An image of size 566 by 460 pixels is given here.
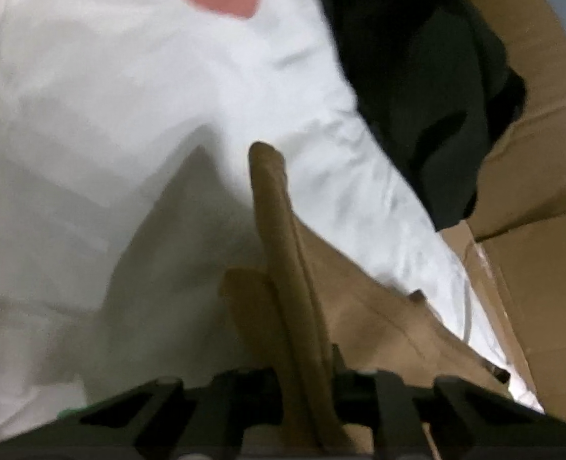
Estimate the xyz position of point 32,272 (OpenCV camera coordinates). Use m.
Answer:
(-0.100, 0.014, 0.124)

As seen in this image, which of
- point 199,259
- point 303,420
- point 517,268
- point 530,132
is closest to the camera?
point 303,420

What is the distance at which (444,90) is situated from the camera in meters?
0.271

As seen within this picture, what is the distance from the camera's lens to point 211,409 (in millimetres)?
81

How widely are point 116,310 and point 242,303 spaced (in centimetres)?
5.4

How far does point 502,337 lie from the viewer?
0.422 m

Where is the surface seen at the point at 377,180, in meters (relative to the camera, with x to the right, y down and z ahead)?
(0.073, -0.040, 0.284)

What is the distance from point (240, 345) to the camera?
175 millimetres

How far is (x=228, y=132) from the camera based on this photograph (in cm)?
19.2

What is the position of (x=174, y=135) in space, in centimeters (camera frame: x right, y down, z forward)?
(-5.1, -4.5, 16.8)

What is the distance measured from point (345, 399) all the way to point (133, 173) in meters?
0.125

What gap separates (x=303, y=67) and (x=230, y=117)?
0.250ft

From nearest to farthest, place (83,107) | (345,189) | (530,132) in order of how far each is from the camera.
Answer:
1. (83,107)
2. (345,189)
3. (530,132)

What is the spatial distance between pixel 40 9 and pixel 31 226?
9.9cm

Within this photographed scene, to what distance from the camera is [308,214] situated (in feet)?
0.742

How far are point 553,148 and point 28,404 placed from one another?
0.487m

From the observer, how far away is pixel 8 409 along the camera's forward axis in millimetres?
103

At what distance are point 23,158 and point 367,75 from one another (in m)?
0.252

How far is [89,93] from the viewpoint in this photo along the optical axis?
0.458 ft

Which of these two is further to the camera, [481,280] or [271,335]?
[481,280]

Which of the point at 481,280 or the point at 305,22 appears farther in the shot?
the point at 481,280

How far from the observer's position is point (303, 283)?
12.6 cm

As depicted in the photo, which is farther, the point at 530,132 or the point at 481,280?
the point at 481,280
